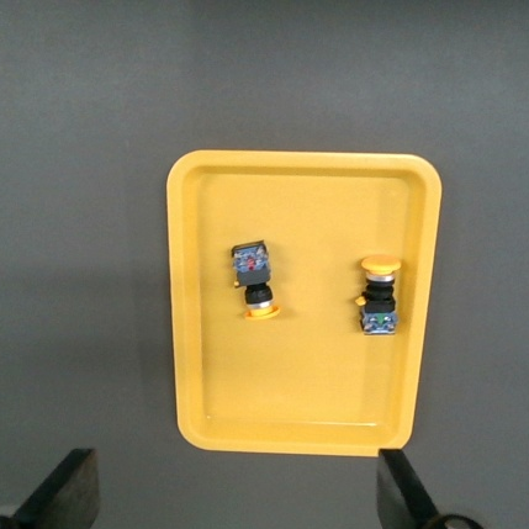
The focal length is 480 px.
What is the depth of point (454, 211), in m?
0.487
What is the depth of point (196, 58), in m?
0.457
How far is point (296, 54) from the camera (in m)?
0.452
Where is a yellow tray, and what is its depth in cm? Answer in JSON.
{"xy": [296, 381], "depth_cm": 55.3}
